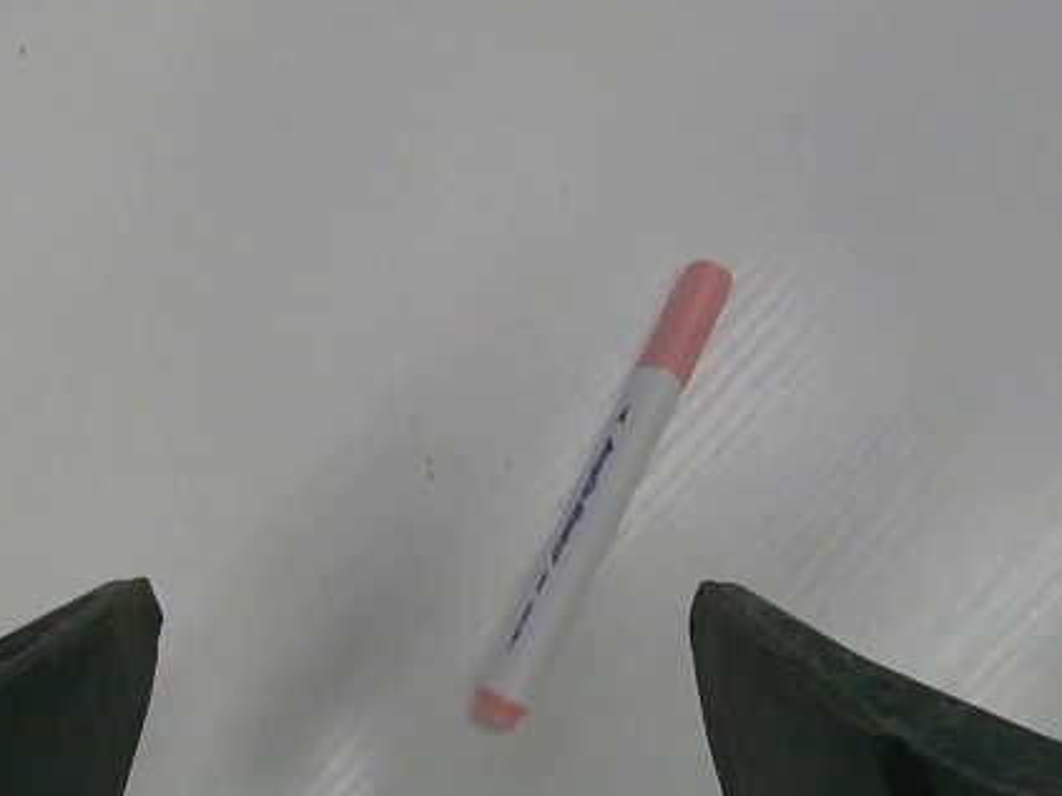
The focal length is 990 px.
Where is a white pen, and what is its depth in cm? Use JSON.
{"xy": [603, 503], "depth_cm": 23.5}
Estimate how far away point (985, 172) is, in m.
0.246
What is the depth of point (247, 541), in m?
0.235
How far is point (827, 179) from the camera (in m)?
0.246
